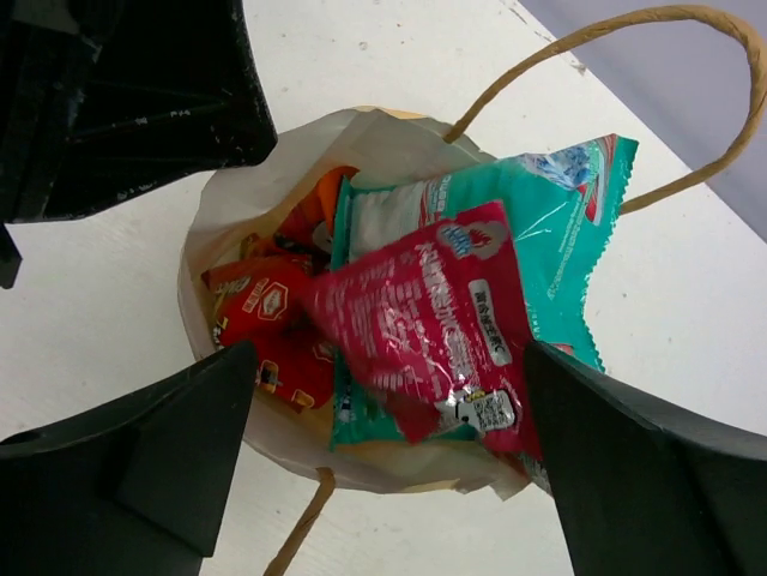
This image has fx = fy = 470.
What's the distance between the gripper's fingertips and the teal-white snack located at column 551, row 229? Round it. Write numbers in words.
Seven centimetres.
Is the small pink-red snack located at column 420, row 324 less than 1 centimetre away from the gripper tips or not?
No.
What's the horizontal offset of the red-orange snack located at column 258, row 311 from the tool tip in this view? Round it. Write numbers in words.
Six centimetres to the left.
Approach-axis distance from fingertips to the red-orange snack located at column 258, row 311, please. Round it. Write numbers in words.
Five centimetres.
